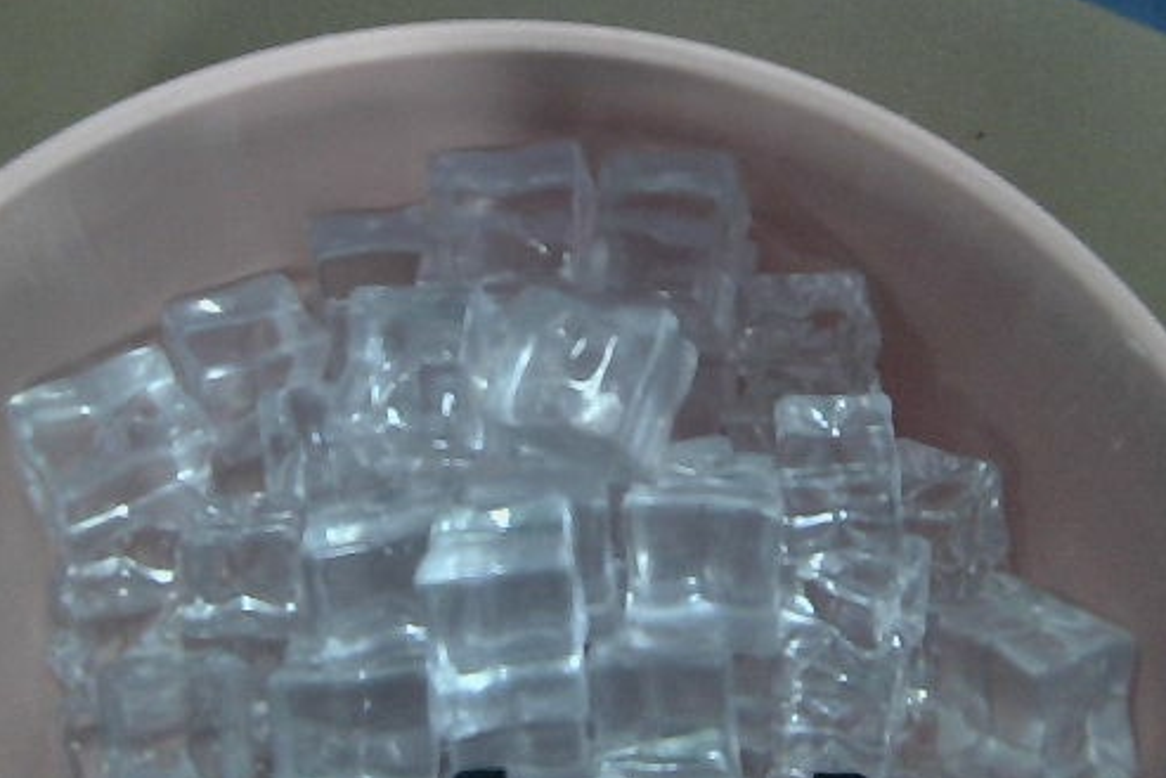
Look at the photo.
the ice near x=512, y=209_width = 2.4 cm.
